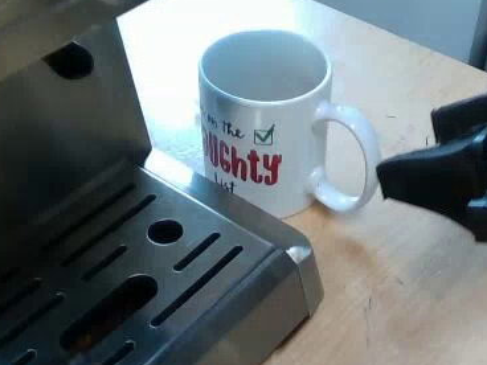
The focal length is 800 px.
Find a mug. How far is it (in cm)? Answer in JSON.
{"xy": [264, 126], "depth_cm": 46.2}
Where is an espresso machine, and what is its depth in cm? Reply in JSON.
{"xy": [0, 150], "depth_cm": 38.5}
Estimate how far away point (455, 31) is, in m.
1.476
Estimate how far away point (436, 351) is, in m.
0.452
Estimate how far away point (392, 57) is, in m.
0.665
